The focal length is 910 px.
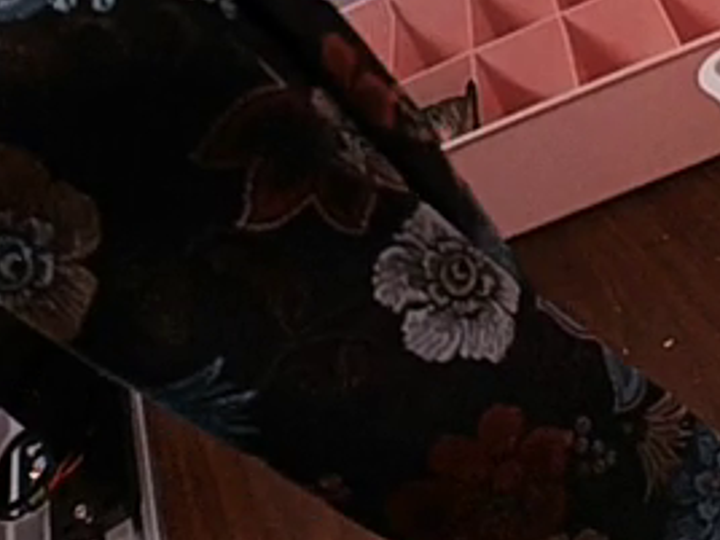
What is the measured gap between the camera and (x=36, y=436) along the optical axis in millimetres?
648

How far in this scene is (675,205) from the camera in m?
0.469

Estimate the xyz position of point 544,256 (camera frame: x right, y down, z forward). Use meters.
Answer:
(0.102, -0.007, 0.498)

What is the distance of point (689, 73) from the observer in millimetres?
428

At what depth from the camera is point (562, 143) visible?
0.463 m

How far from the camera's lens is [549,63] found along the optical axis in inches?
21.35

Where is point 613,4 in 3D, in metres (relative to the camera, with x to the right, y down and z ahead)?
(0.151, -0.161, 0.520)

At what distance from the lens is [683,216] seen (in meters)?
0.460

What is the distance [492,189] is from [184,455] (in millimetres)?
247

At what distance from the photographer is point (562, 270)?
19.06 inches

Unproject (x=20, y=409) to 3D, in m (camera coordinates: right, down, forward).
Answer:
(-0.223, 0.093, 0.568)

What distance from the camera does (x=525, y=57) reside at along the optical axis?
1.787ft

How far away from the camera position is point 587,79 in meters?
0.542
